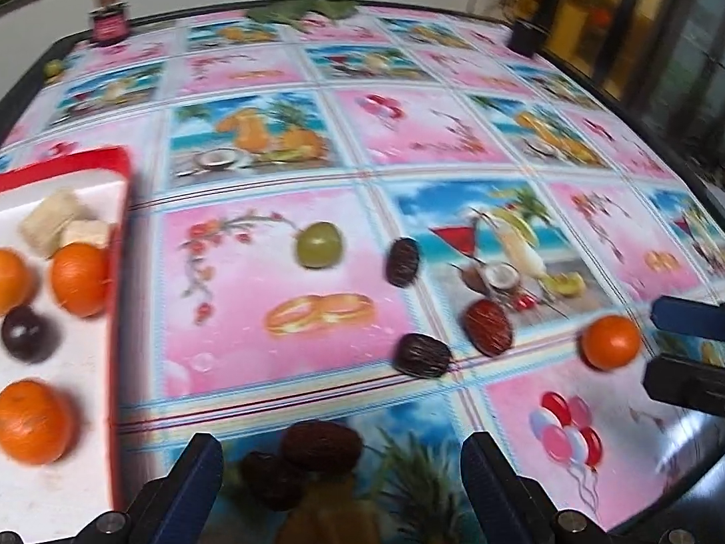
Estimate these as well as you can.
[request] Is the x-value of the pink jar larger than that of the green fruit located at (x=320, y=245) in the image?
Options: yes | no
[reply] no
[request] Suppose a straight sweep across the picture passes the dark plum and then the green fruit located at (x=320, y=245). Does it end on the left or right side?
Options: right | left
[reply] right
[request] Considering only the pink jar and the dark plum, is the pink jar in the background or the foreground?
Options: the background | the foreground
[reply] the background
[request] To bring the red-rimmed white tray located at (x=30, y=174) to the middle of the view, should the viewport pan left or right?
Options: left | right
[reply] left
